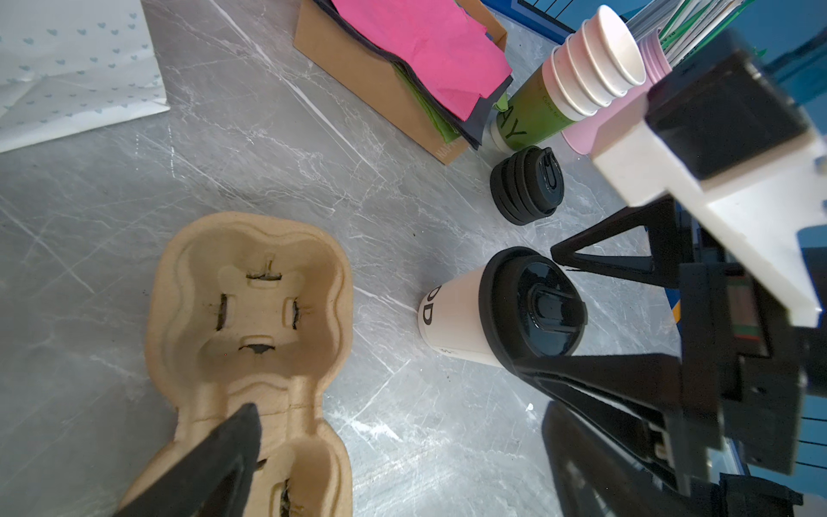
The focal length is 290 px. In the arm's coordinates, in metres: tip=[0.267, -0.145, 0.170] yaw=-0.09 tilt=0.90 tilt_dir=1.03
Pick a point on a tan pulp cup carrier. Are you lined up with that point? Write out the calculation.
Tan pulp cup carrier: pixel (250, 304)
Where the gripper would land, going straight down: (322, 391)
Gap right in the image ~ -0.043 m
Gap up in the image ~ 0.051 m
Image right, in the arm's axes = (cos(yaw), sin(yaw)) = (cos(-0.09), sin(-0.09)) = (0.996, -0.090)
Image up, in the arm's axes = (-sin(yaw), cos(yaw)) = (0.090, 0.996)
Move = gap right * image right + gap up * image up = -0.043 * (0.996, -0.090) + 0.051 * (0.090, 0.996) = (-0.038, 0.055) m
New position = tip + move = (0.267, -0.145) + (-0.038, 0.055) = (0.229, -0.090) m
Length of the move = sqrt((-0.038)**2 + 0.055**2) = 0.067 m
Lined up (within 0.02 m)? 0.067 >= 0.02, so no
